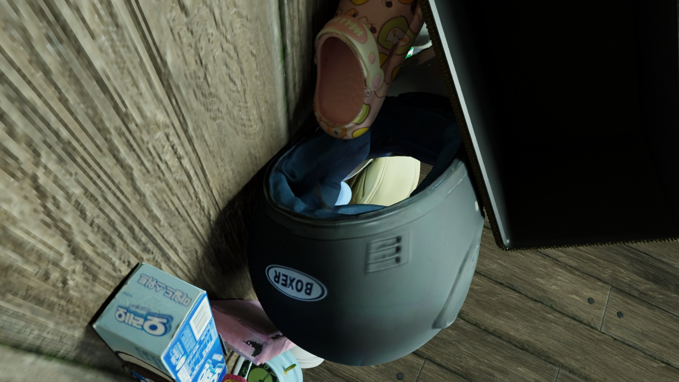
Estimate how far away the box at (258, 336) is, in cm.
60.2
